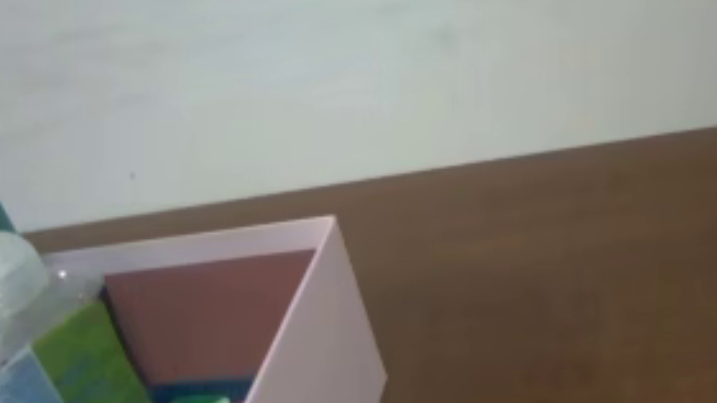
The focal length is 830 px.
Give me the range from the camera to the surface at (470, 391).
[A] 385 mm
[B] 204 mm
A
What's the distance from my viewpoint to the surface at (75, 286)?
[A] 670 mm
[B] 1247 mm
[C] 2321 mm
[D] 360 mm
D
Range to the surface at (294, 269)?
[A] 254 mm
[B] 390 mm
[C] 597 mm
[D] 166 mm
B
